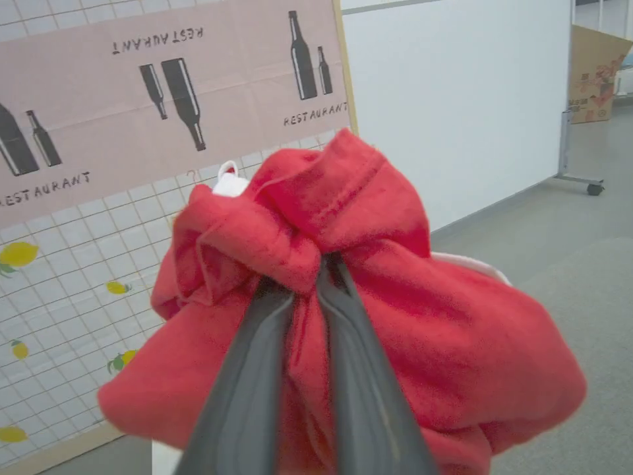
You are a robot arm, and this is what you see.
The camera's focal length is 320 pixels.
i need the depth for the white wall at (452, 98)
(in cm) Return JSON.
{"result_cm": 116.3}
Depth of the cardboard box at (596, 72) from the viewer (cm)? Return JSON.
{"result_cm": 243.5}
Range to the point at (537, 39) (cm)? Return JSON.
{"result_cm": 126.2}
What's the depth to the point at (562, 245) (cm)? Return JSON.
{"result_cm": 121.8}
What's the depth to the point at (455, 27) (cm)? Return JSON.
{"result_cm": 107.1}
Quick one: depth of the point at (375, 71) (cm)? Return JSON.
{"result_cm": 99.2}
